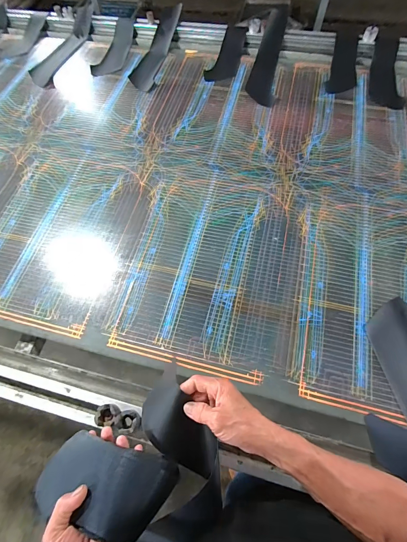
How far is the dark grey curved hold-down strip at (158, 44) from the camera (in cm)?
93.8
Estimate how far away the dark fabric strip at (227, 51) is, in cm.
93.6
